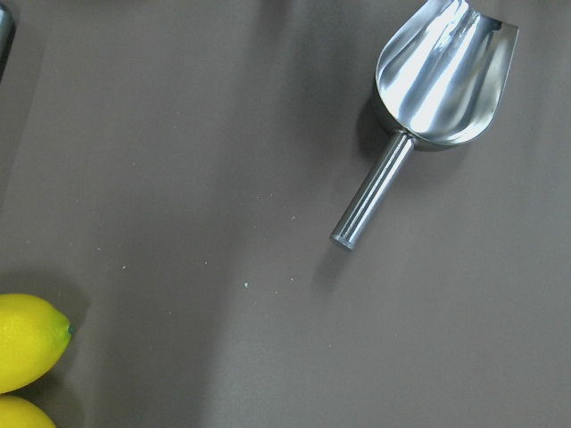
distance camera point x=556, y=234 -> Close to 347 mm.
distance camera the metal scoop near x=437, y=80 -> Close to 319 mm.
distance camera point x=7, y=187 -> Close to 327 mm.
